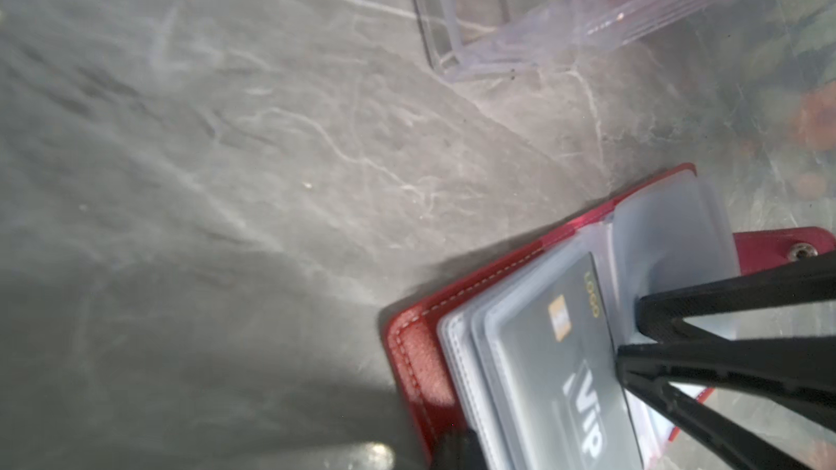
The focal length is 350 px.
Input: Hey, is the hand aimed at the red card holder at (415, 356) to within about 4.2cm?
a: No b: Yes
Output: b
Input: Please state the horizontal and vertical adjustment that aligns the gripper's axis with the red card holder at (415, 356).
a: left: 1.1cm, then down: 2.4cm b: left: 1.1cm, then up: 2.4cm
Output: b
